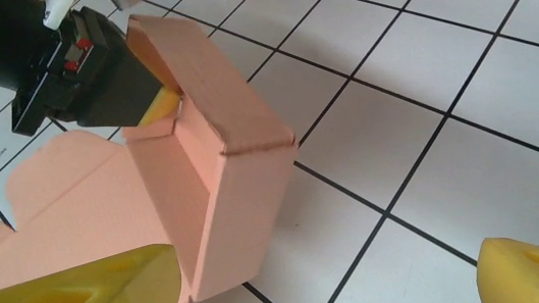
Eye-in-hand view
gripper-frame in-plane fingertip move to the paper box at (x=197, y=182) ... left by 9 cm, down by 10 cm
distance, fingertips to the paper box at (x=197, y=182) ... 22 cm
